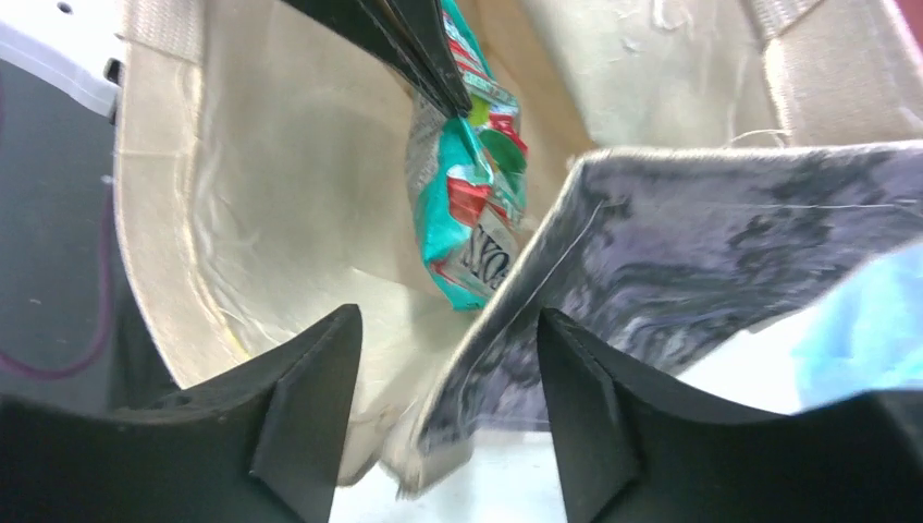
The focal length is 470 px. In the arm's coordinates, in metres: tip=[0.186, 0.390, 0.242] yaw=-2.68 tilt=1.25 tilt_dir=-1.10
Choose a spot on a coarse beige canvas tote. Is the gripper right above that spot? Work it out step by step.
Coarse beige canvas tote: at (690, 87)
Going straight down, the gripper lands at: (458, 396)
Error right in the image ≈ 0.113 m
Error up in the image ≈ 0.119 m
Image right, in the arm's axes = (cos(yaw), sin(yaw)) = (cos(-2.68), sin(-2.68)) = (-0.895, -0.445)
Image up, in the arm's axes = (-sin(yaw), cos(yaw)) = (0.445, -0.895)
Move = error right × image right + error up × image up = 0.113 × (-0.895, -0.445) + 0.119 × (0.445, -0.895) = (-0.048, -0.157) m
New position = tip + move = (0.186, 0.390) + (-0.048, -0.157) = (0.138, 0.233) m
Distance to move = √((-0.048)² + (-0.157)²) = 0.164 m
Lined up (within 0.02 m)? 0.164 ≥ 0.02, so no
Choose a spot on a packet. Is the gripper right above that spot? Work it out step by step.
Packet: at (466, 151)
Going straight down, the gripper lands at: (458, 396)
Error right in the image ≈ 0.007 m
Error up in the image ≈ 0.076 m
Image right, in the arm's axes = (cos(yaw), sin(yaw)) = (cos(-2.68), sin(-2.68)) = (-0.895, -0.445)
Image up, in the arm's axes = (-sin(yaw), cos(yaw)) = (0.445, -0.895)
Move = error right × image right + error up × image up = 0.007 × (-0.895, -0.445) + 0.076 × (0.445, -0.895) = (0.028, -0.071) m
New position = tip + move = (0.186, 0.390) + (0.028, -0.071) = (0.214, 0.319) m
Distance to move = √(0.028² + (-0.071)²) = 0.076 m
Lined up (within 0.02 m)? 0.076 ≥ 0.02, so no
